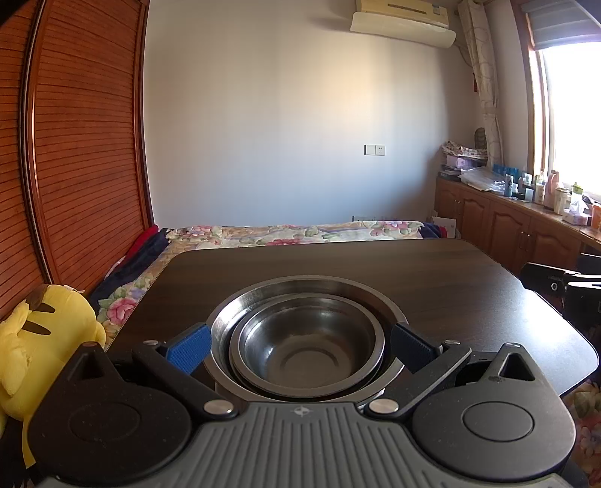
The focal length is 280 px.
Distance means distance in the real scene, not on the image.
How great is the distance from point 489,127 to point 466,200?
64.9 centimetres

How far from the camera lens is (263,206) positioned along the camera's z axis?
220.6 centimetres

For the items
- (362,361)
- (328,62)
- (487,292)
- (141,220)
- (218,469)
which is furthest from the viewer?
(328,62)

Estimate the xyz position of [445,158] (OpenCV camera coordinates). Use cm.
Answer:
(120.9, -88.6, 205.8)

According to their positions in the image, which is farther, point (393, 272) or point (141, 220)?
point (141, 220)

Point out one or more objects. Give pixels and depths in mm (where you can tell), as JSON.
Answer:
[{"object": "yellow plush", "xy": [41, 330]}, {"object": "nested steel bowls", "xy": [306, 340], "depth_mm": 279}]

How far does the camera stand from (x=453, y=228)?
6.351 feet

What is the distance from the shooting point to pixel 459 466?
1.48 inches

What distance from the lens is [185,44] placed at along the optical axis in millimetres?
1606

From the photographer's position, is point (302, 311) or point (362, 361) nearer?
point (362, 361)

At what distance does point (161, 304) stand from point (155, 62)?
234.1 cm

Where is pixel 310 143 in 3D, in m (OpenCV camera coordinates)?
(0.053, -0.910, 2.029)

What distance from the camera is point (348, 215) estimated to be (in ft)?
7.446

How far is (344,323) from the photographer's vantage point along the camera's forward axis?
0.275 m

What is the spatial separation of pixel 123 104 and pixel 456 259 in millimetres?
1358

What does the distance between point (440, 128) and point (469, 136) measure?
315mm

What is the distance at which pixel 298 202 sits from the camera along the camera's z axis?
2.209 m

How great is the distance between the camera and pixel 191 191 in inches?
83.35
